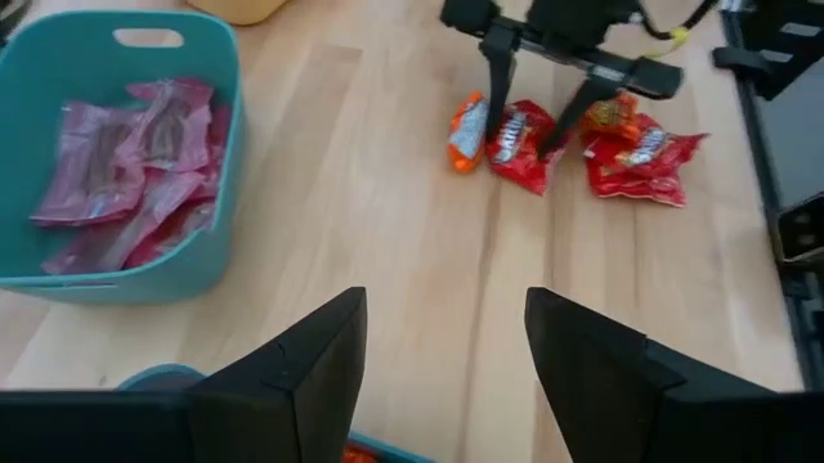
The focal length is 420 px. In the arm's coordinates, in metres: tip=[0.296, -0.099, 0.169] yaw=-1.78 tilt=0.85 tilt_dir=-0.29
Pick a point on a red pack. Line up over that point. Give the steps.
Red pack: pixel (528, 126)
Spot straight below the gripper: (407, 397)
Offset right in the picture ≈ 0.100 m
Offset up in the picture ≈ 0.216 m
Picture right, in the arm's axes = (cos(yaw), sin(yaw)) = (cos(-1.78), sin(-1.78)) = (-0.208, -0.978)
Picture up, in the arm's axes = (-sin(yaw), cos(yaw)) = (0.978, -0.208)
Move = offset right × picture right + offset up × picture up = 0.100 × (-0.208, -0.978) + 0.216 × (0.978, -0.208) = (0.190, -0.143) m
Target = tip + move = (0.296, -0.099) + (0.190, -0.143) = (0.486, -0.242) m
Length of the move = √(0.190² + (-0.143)²) = 0.238 m
Lined up before the move (within 0.02 m)? 0.238 ≥ 0.02, so no
